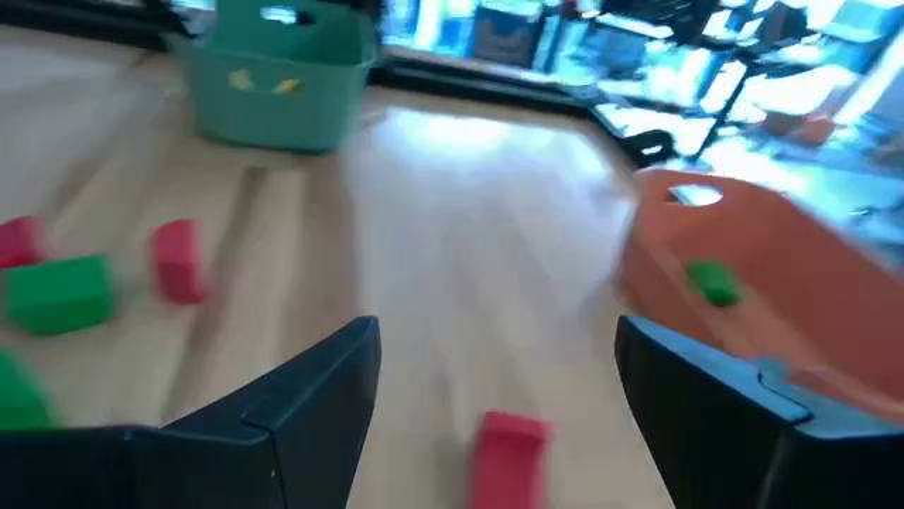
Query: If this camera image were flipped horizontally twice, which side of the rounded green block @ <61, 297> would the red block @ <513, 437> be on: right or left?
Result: right
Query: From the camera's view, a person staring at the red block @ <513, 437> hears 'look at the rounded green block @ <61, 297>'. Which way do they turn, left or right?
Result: left
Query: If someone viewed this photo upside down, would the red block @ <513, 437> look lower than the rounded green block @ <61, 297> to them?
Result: no
